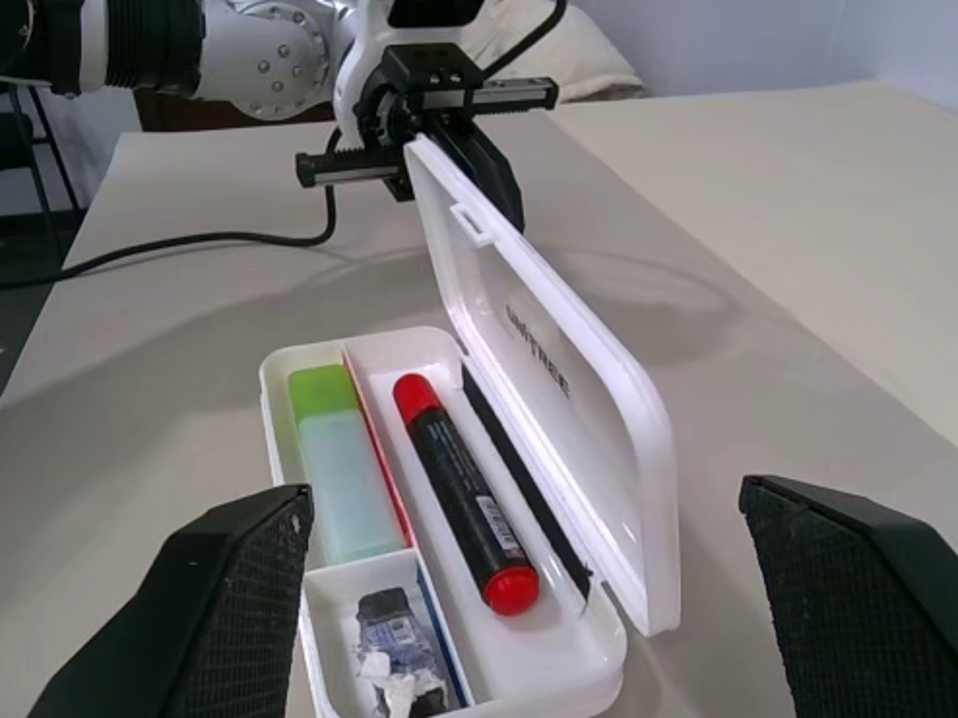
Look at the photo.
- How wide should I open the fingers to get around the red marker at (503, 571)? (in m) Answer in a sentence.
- The width across the red marker at (503, 571) works out to 0.017m.
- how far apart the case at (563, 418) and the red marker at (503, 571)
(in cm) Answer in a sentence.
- The case at (563, 418) and the red marker at (503, 571) are 5.4cm apart.
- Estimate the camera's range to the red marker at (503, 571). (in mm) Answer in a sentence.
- The red marker at (503, 571) lies at roughly 230mm from the camera.
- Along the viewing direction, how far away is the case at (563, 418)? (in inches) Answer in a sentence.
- The range from the camera to the case at (563, 418) is 9.8in.
